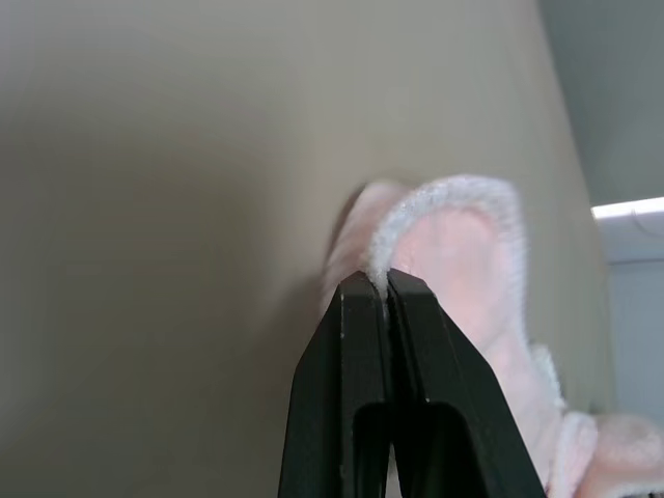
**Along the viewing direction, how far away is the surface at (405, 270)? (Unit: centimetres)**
The camera is 11.1 centimetres from the surface at (405, 270).

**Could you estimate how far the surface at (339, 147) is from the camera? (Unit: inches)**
Its depth is about 5.0 inches.

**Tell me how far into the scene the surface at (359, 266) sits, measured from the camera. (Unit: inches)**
The surface at (359, 266) sits about 4.1 inches away.

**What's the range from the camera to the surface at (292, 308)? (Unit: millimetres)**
Depth: 103 millimetres.

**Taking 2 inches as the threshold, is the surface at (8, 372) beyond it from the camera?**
yes

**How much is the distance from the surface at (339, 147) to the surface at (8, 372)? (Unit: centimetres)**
It comes to 9.7 centimetres.

